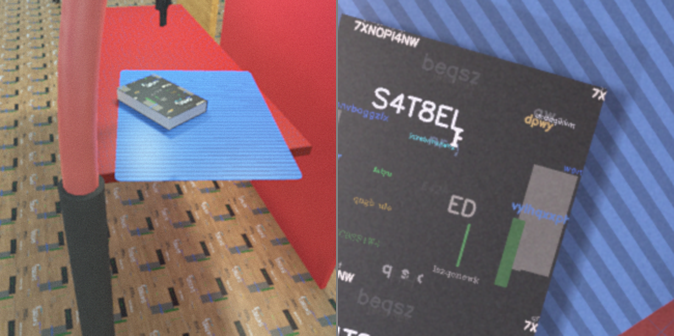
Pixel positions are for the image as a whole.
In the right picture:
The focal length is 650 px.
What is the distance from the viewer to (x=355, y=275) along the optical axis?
33.0cm

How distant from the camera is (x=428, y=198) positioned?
329 mm

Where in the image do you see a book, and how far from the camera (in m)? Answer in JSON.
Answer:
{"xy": [421, 228], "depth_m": 0.330}

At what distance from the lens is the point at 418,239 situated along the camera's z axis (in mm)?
331

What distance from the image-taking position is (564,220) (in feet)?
1.102

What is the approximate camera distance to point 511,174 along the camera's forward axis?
0.331 metres

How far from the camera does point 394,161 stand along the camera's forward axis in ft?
1.067

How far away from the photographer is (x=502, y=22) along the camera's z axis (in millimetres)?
354
